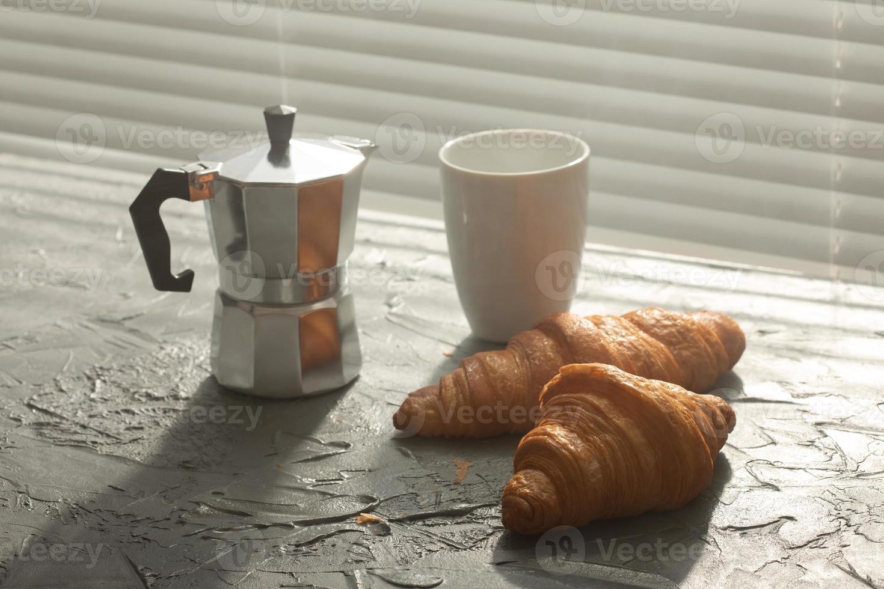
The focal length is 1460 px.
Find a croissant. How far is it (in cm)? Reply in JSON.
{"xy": [560, 344], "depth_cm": 76.4}
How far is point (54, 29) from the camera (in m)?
1.152
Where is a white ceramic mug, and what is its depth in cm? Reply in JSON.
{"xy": [515, 224], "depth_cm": 80.5}
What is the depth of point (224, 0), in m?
1.095
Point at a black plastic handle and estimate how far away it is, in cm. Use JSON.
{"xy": [158, 231], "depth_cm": 75.4}
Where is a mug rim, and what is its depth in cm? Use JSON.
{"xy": [507, 133], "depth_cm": 85.0}
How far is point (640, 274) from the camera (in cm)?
92.8
